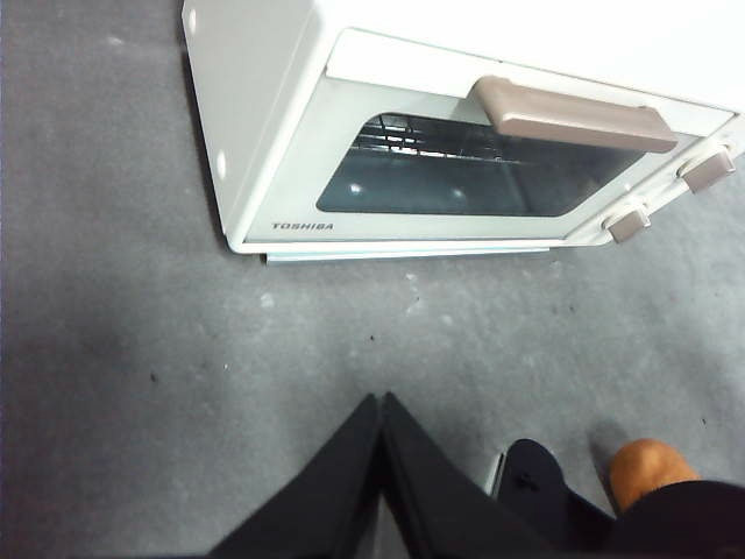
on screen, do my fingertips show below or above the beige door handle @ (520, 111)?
below

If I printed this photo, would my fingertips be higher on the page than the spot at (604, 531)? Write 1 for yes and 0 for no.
1

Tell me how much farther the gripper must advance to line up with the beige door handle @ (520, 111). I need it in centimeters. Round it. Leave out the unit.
15

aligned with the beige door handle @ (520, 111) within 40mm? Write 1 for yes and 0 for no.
0

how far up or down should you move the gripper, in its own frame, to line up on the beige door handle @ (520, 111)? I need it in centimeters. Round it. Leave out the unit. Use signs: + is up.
6

